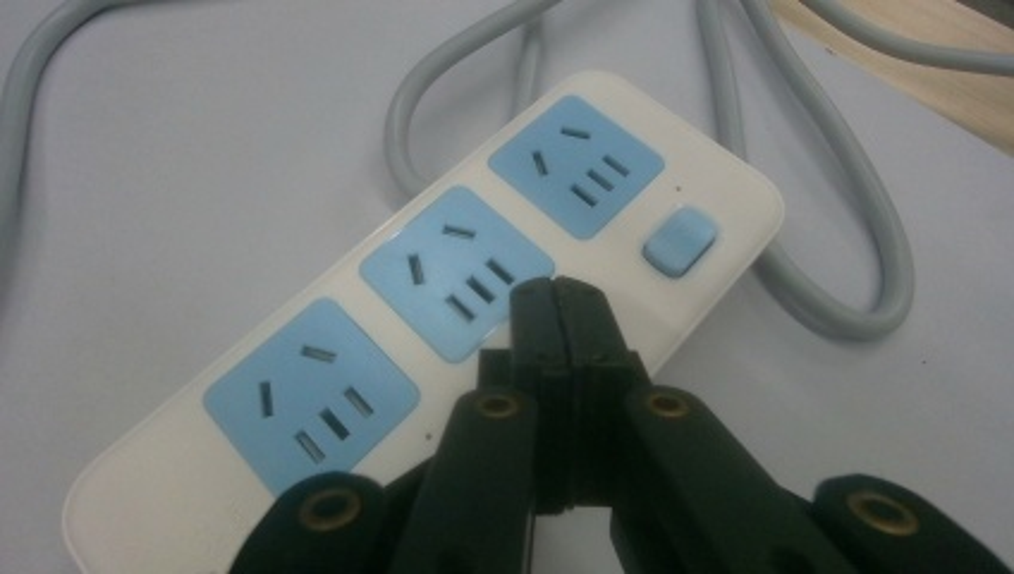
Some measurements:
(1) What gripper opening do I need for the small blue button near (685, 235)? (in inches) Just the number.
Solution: 0.4
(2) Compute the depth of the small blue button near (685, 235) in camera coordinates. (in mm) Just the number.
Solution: 124
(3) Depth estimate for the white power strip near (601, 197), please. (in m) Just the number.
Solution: 0.129
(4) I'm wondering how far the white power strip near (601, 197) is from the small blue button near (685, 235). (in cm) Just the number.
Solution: 2.2
